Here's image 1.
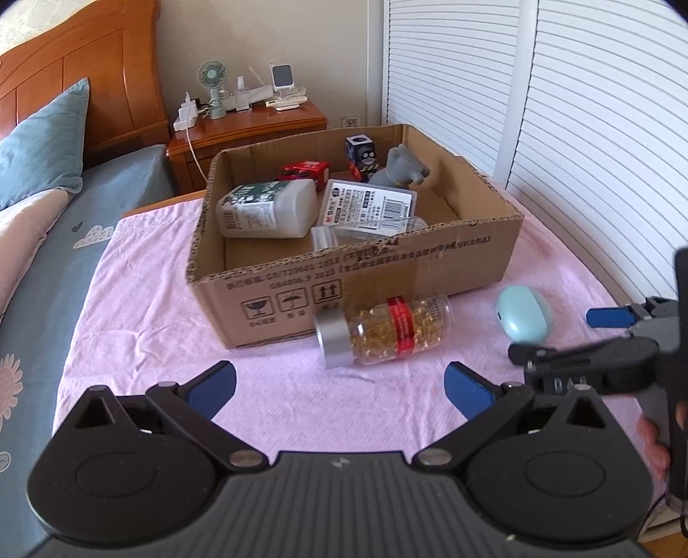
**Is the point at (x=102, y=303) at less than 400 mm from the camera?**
yes

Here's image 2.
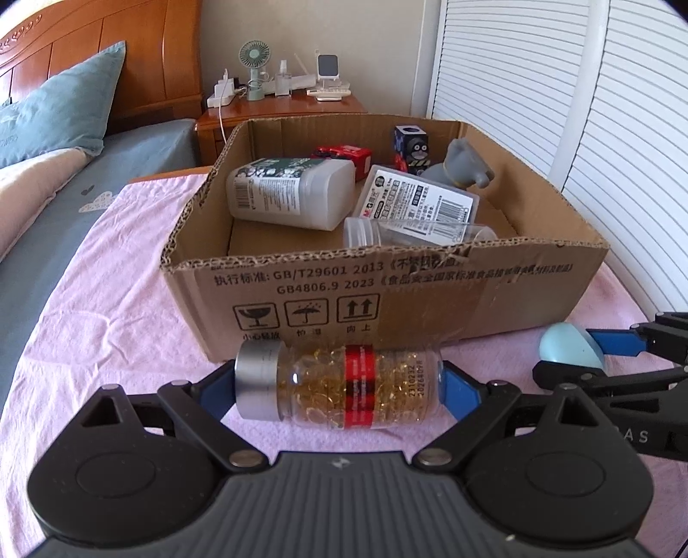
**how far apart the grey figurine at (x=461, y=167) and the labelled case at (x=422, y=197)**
I get 41 mm.

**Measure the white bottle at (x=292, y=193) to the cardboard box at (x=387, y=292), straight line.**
About 101 mm, straight-line.

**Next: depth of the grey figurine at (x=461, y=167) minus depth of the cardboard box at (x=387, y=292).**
Roughly 76 mm farther from the camera.

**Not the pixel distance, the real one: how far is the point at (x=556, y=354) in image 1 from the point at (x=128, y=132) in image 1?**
About 1184 mm apart.

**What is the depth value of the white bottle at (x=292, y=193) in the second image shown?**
It's roughly 203 mm from the lens.

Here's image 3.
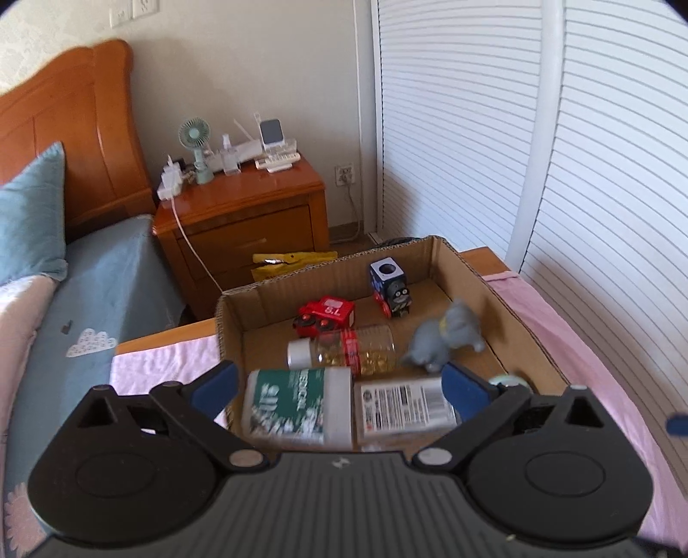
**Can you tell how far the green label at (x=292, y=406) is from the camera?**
Close to 222 mm.

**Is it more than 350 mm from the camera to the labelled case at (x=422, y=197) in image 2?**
no

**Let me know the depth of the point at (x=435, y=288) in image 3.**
370 mm.

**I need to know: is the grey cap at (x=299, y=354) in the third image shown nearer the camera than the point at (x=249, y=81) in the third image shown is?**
yes

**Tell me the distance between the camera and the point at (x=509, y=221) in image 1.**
Its depth is about 215 mm.

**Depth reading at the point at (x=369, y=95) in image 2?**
1067 mm.

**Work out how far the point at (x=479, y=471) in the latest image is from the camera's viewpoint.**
52 mm.

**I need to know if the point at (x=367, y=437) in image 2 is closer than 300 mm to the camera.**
yes

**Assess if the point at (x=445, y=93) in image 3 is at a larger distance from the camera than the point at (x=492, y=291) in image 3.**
yes

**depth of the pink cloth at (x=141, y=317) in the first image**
Somewhere near 260 mm.

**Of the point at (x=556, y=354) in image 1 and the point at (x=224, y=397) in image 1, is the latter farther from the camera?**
no

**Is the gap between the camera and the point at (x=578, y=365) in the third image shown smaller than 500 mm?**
yes

